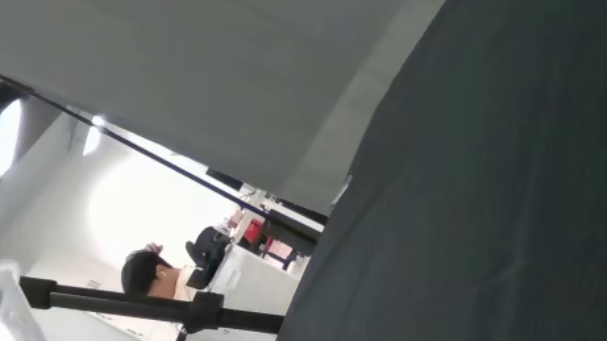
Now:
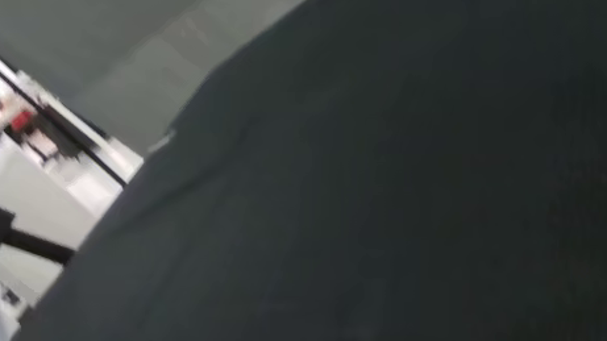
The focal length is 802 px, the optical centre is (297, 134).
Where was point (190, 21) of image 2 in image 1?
[362, 82]
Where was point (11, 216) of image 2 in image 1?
[220, 297]
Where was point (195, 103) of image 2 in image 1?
[364, 141]
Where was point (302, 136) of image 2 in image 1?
[447, 117]
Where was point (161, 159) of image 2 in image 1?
[342, 202]
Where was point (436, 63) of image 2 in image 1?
out of view
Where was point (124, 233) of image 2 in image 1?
[319, 279]
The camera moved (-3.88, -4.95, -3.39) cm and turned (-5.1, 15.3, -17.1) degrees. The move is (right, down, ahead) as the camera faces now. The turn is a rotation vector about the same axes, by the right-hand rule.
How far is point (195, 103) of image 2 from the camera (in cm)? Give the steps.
Match in image 1: (364, 141)
Lens distortion: small
Corrected for the turn = (364, 141) rotated by (5.1, -15.3, 17.1) degrees = (157, 57)
Disparity in y = 57 - 103 = -46 px
Pixels from centre = 57 - 134 = -77 px
Depth = (focal length * move down - pixels from centre * move ahead) / disparity = (802 * (-4.95) - (-77) * (-3.39)) / (-46) = (-3969.9 - 261.03) / (-46) = -4230.93 / (-46) = 92.0 cm
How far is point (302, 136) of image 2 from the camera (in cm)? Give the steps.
Match in image 1: (447, 117)
Lens distortion: small
Corrected for the turn = (447, 117) rotated by (5.1, -15.3, 17.1) degrees = (243, 59)
Disparity in y = 59 - 136 = -77 px
Pixels from centre = 59 - 134 = -75 px
Depth = (focal length * move down - pixels from centre * move ahead) / disparity = (802 * (-4.95) - (-75) * (-3.39)) / (-77) = (-3969.9 - 254.25) / (-77) = -4224.15 / (-77) = 54.9 cm
